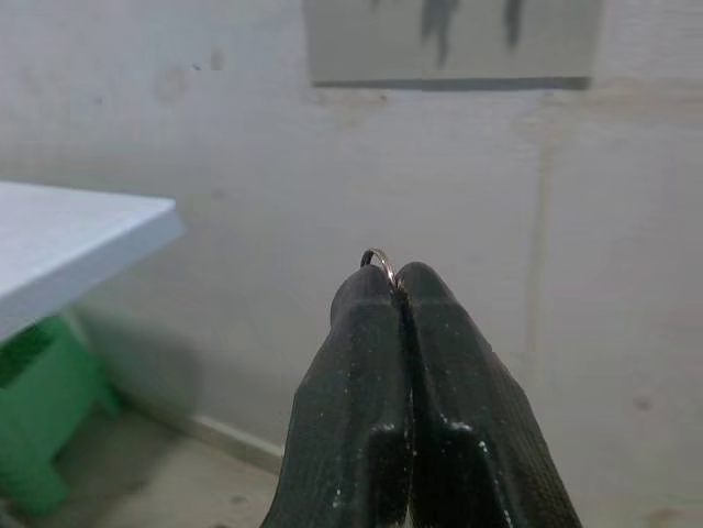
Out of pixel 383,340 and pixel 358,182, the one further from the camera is pixel 358,182.
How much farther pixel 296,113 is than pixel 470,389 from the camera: 49.0cm.
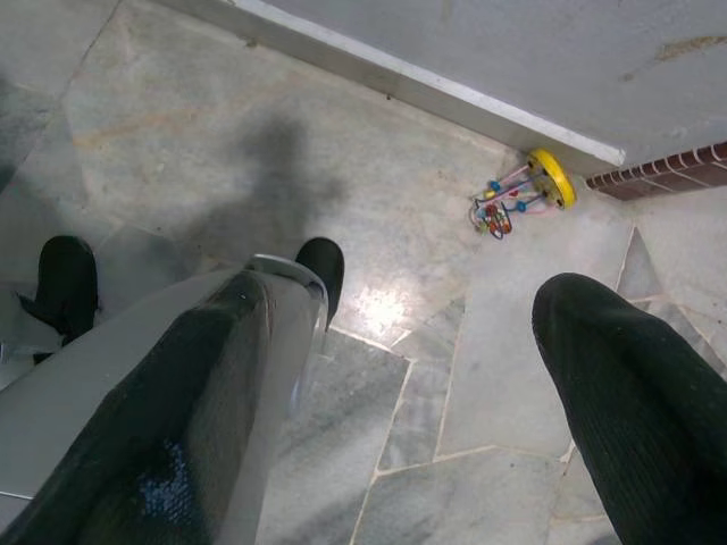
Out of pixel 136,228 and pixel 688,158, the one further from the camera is pixel 136,228.
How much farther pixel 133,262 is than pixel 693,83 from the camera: 26.3cm.
